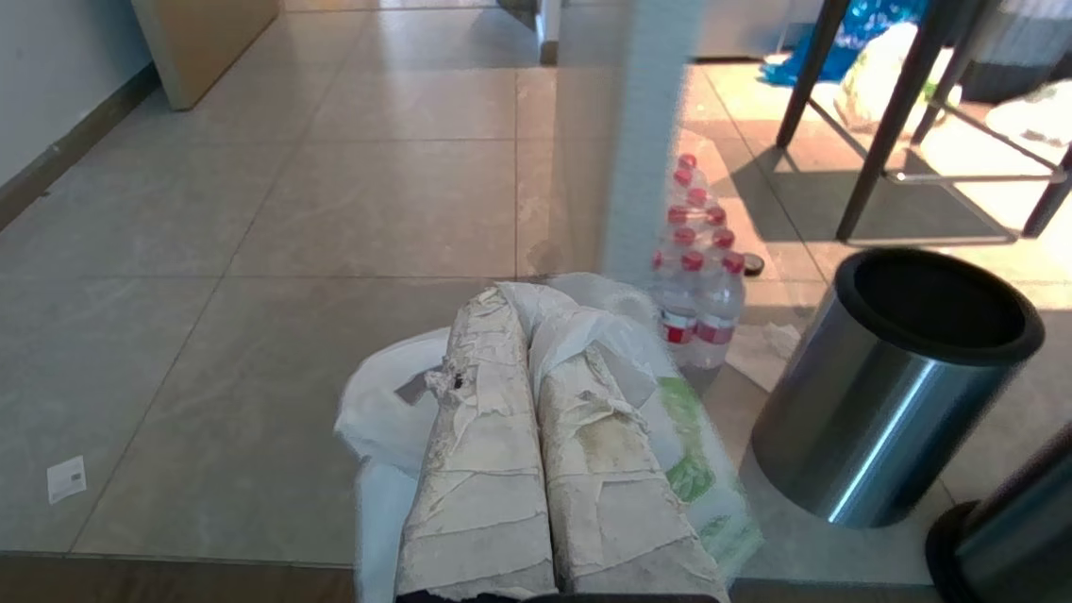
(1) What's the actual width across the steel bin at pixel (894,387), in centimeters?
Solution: 21.4 cm.
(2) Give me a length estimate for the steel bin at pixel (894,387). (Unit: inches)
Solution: 14.7 in.
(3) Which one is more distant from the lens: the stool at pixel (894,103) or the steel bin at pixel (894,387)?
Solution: The stool.
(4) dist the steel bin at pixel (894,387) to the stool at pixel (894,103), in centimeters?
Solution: 70.4 cm.
